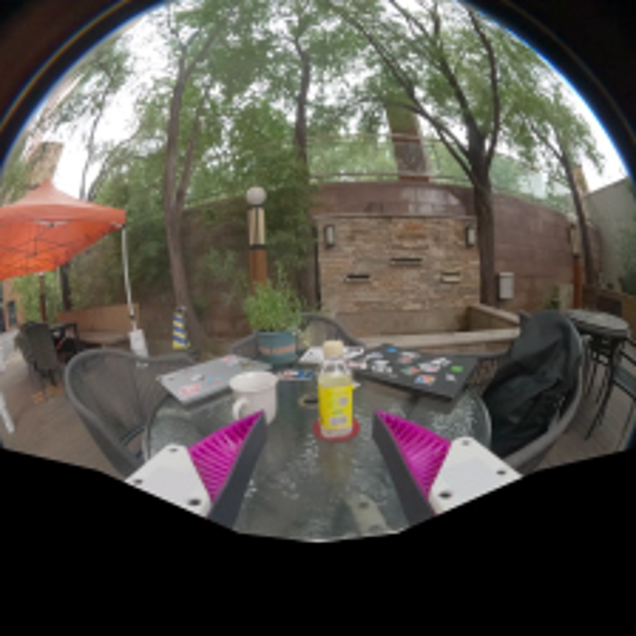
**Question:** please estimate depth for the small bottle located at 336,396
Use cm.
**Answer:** 37.7 cm.

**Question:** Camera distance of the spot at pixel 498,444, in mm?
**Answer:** 434 mm.

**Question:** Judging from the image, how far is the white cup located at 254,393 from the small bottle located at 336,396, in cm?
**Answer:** 15.6 cm.

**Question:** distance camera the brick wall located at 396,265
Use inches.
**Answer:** 125.2 in.

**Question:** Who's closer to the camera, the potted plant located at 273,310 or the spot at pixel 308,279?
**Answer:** The potted plant located at 273,310.

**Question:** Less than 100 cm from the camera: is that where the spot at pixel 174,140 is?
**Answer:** No.

